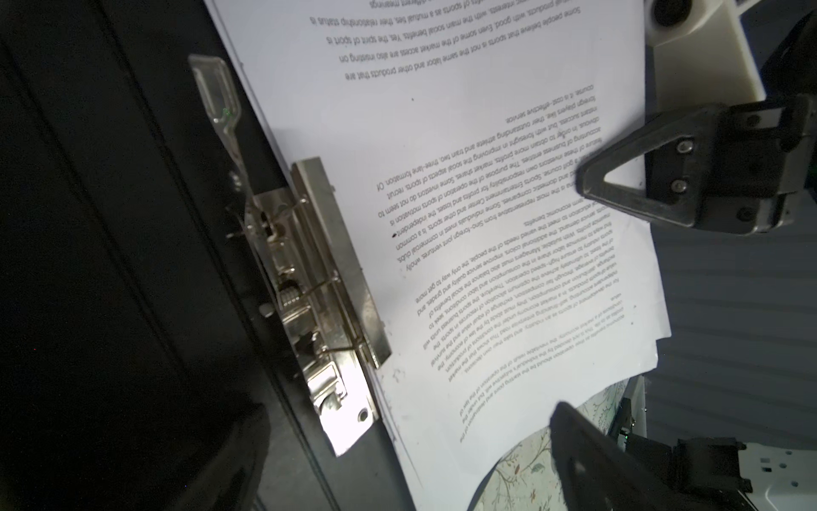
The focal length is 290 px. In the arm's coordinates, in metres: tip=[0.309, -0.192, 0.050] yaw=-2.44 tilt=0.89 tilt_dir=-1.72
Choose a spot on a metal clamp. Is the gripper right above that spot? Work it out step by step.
Metal clamp: at (341, 265)
Spot straight below the gripper: (352, 393)
Error right in the picture ≈ -0.017 m
Error up in the picture ≈ 0.047 m
Picture right, in the arm's axes = (cos(yaw), sin(yaw)) = (cos(-2.44), sin(-2.44)) = (-0.764, -0.645)
Picture up, in the arm's axes = (-sin(yaw), cos(yaw)) = (0.645, -0.764)
Move = error right · picture right + error up · picture up = -0.017 · (-0.764, -0.645) + 0.047 · (0.645, -0.764) = (0.043, -0.025) m
Target = tip + move = (0.309, -0.192) + (0.043, -0.025) = (0.352, -0.217) m
Length of the move = √(0.043² + (-0.025)²) = 0.050 m
Lined up (within 0.02 m)? 0.050 ≥ 0.02, so no
